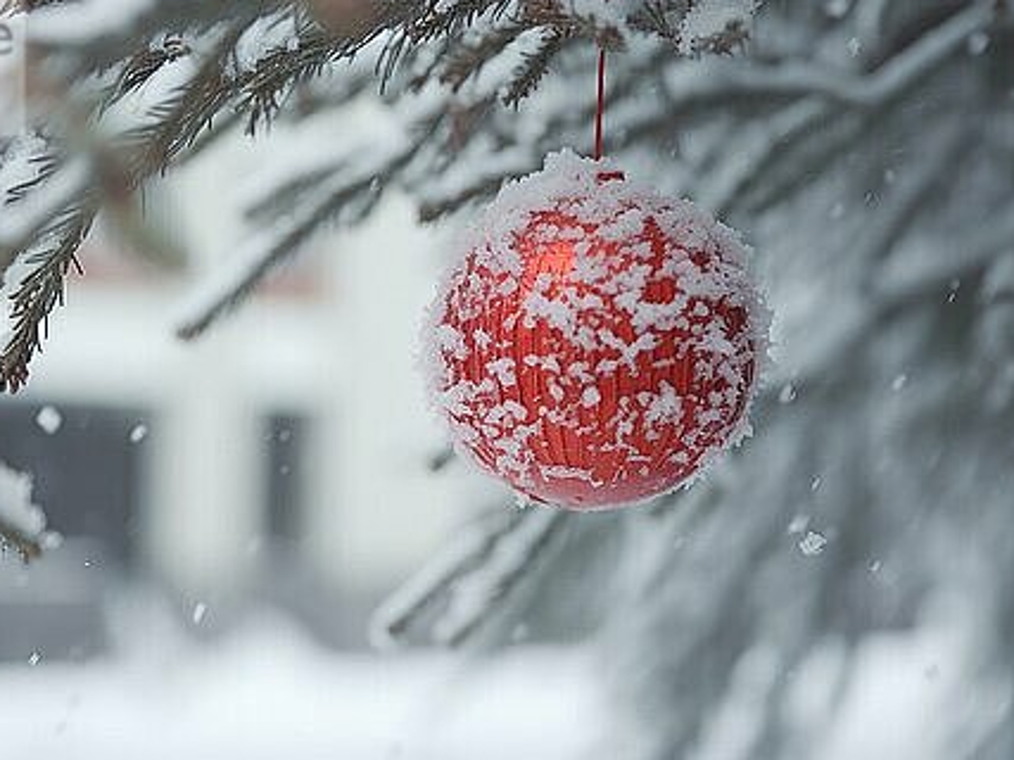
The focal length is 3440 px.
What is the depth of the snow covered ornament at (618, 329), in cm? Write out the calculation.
Opposite edges: (578, 153), (578, 510)
Physical span ≈ 7.9 cm
Apparent span = 510 − 153 = 357 px
Distance from the camera = focal length × physical span / apparent span = 3440 × 7.9 / 357 = 76.1 cm
